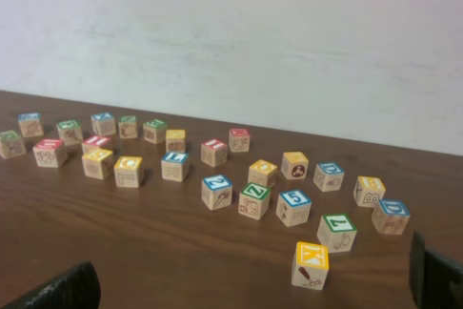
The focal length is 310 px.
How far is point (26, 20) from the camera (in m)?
0.601
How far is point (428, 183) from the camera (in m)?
0.488
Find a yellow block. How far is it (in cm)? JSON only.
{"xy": [174, 133], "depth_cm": 49.4}
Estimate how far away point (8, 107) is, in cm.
60.9
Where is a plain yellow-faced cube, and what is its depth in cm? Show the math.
Location: (369, 191)
Opposite edges: (369, 177), (369, 206)
Size in pixels = 206 - 177 = 29 px
True size ≈ 3.9 cm
Depth = focal length · true size / size in pixels = 310 · 3.9 / 29 = 41.7 cm
